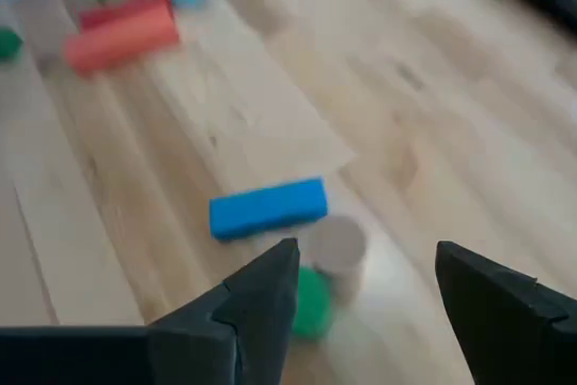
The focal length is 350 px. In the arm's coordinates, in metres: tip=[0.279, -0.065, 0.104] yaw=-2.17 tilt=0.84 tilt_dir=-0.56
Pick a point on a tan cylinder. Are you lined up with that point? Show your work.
Tan cylinder: at (338, 248)
Going straight down, the gripper lands at: (362, 311)
Error right in the image ≈ -0.012 m
Error up in the image ≈ 0.021 m
Image right, in the arm's axes = (cos(yaw), sin(yaw)) = (cos(-2.17), sin(-2.17)) = (-0.564, -0.826)
Image up, in the arm's axes = (-sin(yaw), cos(yaw)) = (0.826, -0.564)
Move = error right * image right + error up * image up = -0.012 * (-0.564, -0.826) + 0.021 * (0.826, -0.564) = (0.024, -0.002) m
Target = tip + move = (0.279, -0.065) + (0.024, -0.002) = (0.303, -0.067) m
Length of the move = sqrt(0.024^2 + (-0.002)^2) = 0.024 m
Lined up (within 0.02 m)? 0.024 >= 0.02, so no
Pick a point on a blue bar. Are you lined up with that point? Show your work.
Blue bar: at (269, 206)
Going straight down, the gripper lands at: (362, 311)
Error right in the image ≈ -0.059 m
Error up in the image ≈ 0.064 m
Image right, in the arm's axes = (cos(yaw), sin(yaw)) = (cos(-2.17), sin(-2.17)) = (-0.564, -0.826)
Image up, in the arm's axes = (-sin(yaw), cos(yaw)) = (0.826, -0.564)
Move = error right * image right + error up * image up = -0.059 * (-0.564, -0.826) + 0.064 * (0.826, -0.564) = (0.086, 0.013) m
Target = tip + move = (0.279, -0.065) + (0.086, 0.013) = (0.365, -0.052) m
Length of the move = sqrt(0.086^2 + 0.013^2) = 0.087 m
Lined up (within 0.02 m)? 0.087 >= 0.02, so no
